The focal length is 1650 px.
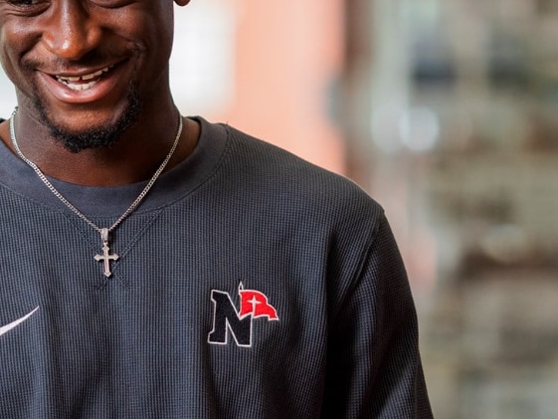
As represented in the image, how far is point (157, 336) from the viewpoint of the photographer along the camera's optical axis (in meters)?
1.69

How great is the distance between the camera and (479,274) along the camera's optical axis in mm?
6856

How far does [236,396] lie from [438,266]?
5.22 meters

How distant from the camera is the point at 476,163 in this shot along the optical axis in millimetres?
6881

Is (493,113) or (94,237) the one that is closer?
(94,237)

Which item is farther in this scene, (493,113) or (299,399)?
(493,113)

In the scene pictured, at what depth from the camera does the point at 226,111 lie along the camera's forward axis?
277 inches

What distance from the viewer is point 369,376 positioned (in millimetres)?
1776

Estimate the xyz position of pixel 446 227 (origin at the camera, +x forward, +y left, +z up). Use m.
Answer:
(6.87, -0.69, -0.07)

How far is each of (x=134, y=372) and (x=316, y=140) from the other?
5.42m

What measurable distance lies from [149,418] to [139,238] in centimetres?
19

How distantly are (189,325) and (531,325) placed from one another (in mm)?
5250

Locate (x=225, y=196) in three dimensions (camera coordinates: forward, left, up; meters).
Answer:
(1.77, 0.06, 0.01)

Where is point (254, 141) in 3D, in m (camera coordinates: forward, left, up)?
(1.88, 0.03, 0.08)

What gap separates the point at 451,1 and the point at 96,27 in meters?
5.37

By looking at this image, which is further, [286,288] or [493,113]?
[493,113]

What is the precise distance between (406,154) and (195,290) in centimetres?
523

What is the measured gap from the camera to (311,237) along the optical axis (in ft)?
5.81

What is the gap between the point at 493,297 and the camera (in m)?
6.84

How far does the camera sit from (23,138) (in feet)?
5.75

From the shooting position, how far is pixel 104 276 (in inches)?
67.0
